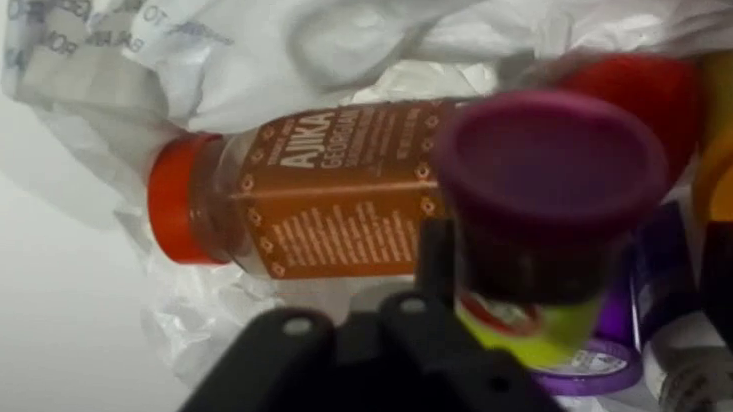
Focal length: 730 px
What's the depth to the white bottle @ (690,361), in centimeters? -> 19.8 cm
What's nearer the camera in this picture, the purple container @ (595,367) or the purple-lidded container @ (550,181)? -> the purple-lidded container
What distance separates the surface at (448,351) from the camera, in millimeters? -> 108 mm
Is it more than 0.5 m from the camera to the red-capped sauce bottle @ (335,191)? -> no
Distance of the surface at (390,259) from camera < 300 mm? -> yes
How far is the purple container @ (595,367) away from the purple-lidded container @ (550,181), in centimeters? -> 10.1 cm
